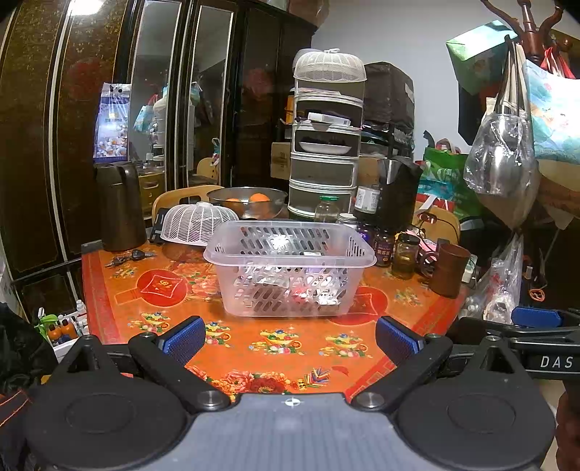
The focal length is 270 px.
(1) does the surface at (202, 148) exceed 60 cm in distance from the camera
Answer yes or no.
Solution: yes
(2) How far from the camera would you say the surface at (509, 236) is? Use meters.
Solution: approximately 0.702 m
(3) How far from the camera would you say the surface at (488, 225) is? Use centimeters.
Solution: approximately 93.5 cm
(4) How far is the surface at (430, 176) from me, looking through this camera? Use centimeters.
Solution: approximately 111.5 cm
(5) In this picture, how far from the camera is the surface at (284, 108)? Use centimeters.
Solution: approximately 156.3 cm
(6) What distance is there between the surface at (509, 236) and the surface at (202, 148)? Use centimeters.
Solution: approximately 151.6 cm
